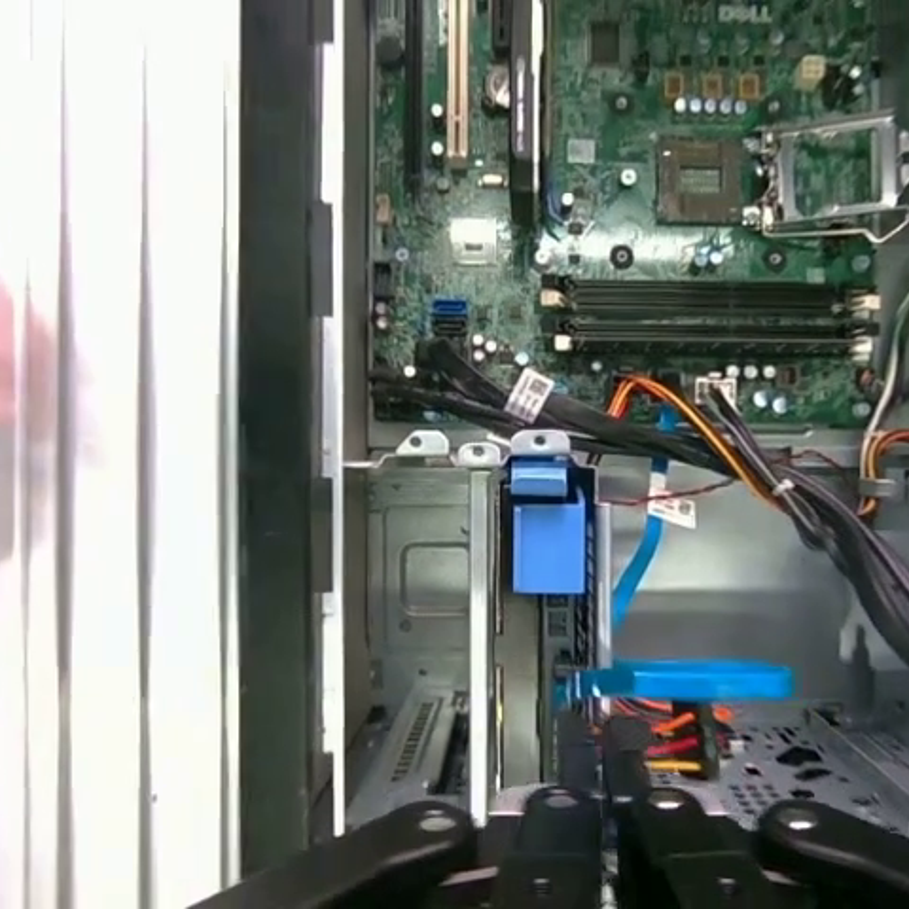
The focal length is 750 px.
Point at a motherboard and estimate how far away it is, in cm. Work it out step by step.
Position in the image: (584, 194)
Edge pixels: (374, 210), (846, 214)
Size in pixels = sqrt((846 - 374)^2 + (214 - 210)^2) = 472 px
Actual size ≈ 22.2 cm
Distance = focal length * actual size / size in pixels = 750 * 22.2 / 472 = 35.3 cm
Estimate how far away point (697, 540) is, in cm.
38.3
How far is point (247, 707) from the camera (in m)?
0.200
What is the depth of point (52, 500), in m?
0.370
